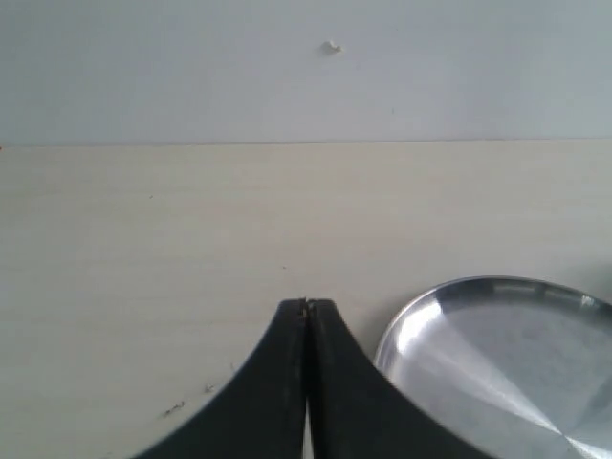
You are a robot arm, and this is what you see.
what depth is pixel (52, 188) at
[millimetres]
498 millimetres
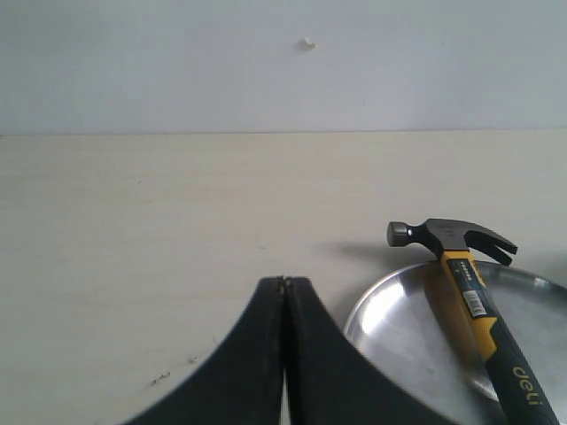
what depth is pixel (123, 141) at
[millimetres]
567 millimetres
